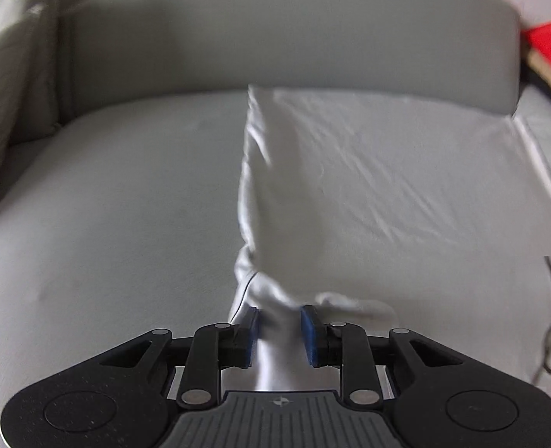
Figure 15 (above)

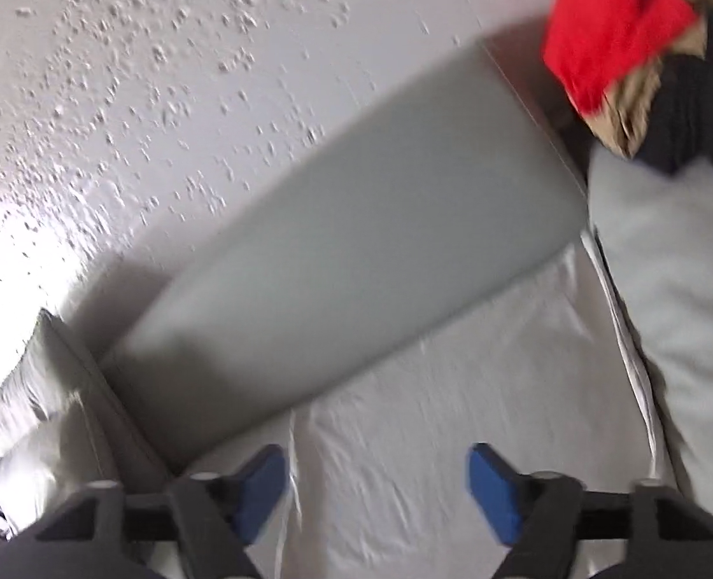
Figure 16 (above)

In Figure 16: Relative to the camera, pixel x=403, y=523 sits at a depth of 42.5 cm.
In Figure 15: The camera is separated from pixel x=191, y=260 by 21.8 cm.
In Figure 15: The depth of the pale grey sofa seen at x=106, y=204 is 27.0 cm.
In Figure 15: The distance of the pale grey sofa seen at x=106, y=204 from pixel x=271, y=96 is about 26.9 cm.
